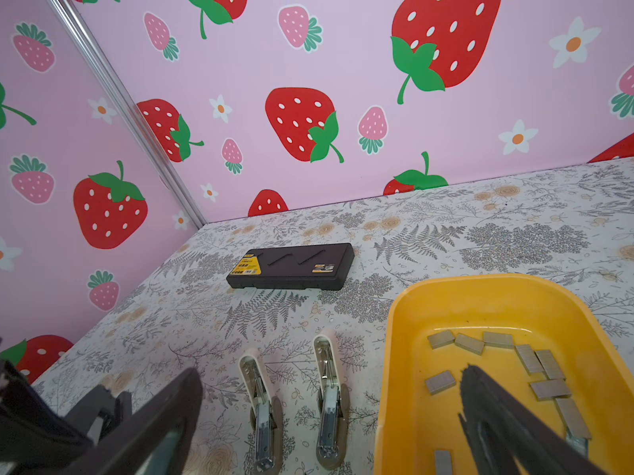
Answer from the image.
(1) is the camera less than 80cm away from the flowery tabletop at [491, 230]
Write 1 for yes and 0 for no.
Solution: 1
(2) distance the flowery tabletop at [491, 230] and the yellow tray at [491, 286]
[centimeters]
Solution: I'd say 18.1cm.
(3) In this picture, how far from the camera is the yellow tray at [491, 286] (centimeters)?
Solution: The camera is 26.7cm from the yellow tray at [491, 286].
